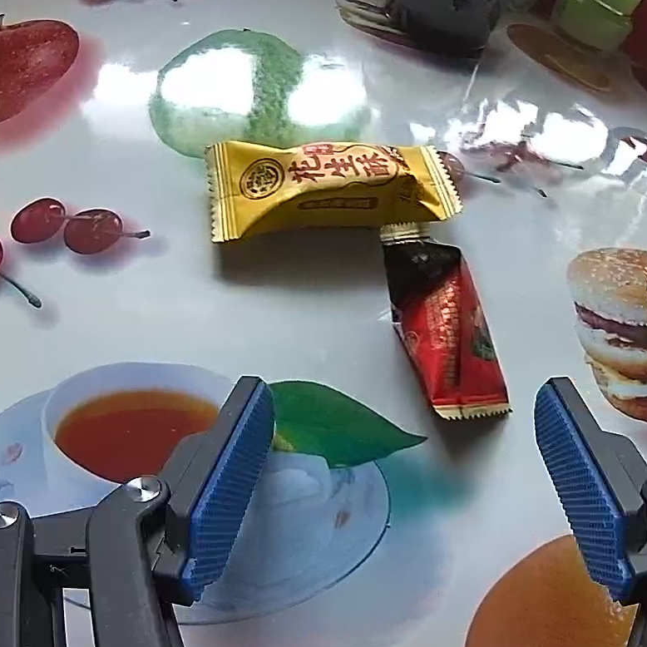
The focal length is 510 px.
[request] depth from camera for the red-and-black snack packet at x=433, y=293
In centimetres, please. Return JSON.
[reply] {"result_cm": 14.1}
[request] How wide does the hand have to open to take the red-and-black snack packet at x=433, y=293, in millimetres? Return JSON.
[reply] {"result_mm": 25}
